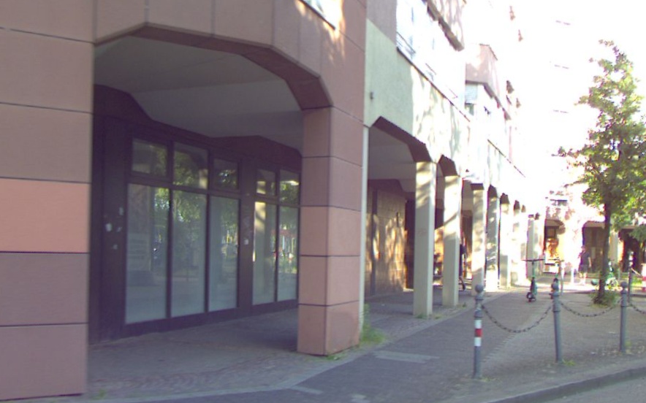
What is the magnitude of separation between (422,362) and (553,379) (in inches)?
57.8

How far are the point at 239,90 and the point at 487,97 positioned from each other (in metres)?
15.4

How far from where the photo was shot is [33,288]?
5982 millimetres

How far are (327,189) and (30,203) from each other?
13.9 feet

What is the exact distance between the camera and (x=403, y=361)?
927 centimetres

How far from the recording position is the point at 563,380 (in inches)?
344

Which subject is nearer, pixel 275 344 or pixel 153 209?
pixel 275 344

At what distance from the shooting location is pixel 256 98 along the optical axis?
31.4ft

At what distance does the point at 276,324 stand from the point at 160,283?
2.42m

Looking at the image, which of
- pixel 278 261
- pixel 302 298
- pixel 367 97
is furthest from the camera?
pixel 278 261

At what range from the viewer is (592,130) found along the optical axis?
2088 cm

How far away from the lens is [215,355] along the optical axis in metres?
8.65

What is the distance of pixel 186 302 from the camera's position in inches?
445

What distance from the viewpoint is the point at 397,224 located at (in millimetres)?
22680

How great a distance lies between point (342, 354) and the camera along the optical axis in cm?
932

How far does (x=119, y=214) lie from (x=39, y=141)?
11.6 ft

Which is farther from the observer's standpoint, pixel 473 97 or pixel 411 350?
pixel 473 97

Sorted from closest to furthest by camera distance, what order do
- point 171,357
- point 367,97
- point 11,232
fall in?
point 11,232, point 171,357, point 367,97

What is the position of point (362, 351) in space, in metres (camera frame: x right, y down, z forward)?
(0.50, 1.92, 9.68)

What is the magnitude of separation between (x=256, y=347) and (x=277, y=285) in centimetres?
520

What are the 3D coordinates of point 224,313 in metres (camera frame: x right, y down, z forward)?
(-1.72, 1.88, 12.47)

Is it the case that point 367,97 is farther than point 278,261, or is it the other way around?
point 278,261

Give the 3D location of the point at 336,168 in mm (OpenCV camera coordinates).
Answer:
(154, -404, 9434)
